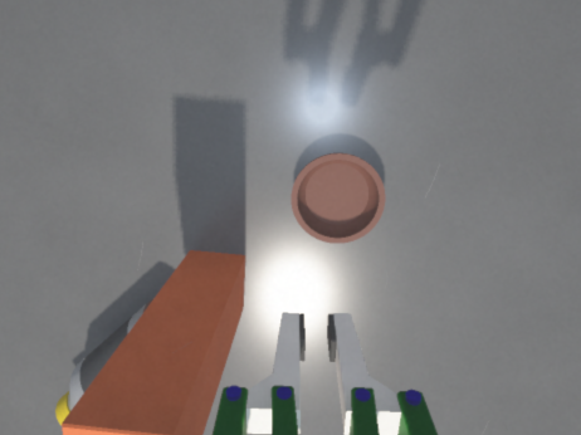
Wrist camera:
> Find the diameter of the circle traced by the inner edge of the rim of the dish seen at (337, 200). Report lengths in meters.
0.052 m
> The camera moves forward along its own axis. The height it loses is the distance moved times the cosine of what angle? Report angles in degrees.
19 degrees
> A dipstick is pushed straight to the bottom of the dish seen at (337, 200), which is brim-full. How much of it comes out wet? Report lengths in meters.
0.013 m
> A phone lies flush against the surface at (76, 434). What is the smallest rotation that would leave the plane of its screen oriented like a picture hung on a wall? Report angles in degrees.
88 degrees
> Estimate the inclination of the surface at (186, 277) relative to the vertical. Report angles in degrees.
0 degrees
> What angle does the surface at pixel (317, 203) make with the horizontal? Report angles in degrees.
0 degrees
